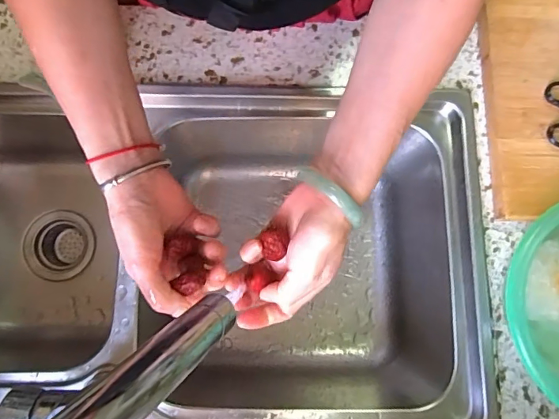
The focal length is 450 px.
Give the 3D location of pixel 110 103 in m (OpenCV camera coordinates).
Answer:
(-0.131, -0.082, 0.334)

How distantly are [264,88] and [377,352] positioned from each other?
41.1 centimetres

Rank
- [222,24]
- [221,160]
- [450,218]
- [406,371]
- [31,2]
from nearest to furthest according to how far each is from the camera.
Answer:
[31,2], [222,24], [450,218], [406,371], [221,160]

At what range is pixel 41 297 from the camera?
2.199 ft

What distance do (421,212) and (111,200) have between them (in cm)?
41.5

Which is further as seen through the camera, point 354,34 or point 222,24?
point 354,34

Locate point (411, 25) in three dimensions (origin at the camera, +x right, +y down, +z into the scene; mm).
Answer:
(96, -136, 327)

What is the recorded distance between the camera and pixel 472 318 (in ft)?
1.684

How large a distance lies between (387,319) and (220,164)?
345 mm

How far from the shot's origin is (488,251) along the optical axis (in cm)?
52.6

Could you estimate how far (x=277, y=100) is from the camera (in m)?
0.536

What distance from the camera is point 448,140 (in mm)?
546

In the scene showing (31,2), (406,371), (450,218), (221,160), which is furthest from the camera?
(221,160)

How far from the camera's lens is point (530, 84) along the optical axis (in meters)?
0.527

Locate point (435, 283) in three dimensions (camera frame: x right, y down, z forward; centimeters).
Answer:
(18.7, 8.8, 56.1)

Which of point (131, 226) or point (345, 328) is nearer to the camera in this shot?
point (131, 226)

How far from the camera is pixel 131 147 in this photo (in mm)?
343

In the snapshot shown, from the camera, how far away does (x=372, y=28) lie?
1.150 feet

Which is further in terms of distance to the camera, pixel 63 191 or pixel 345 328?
pixel 63 191

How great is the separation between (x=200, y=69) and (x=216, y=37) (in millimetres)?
47

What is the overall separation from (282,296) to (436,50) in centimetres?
22.5

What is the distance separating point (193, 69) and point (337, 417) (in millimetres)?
434

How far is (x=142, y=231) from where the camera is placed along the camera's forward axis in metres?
0.337
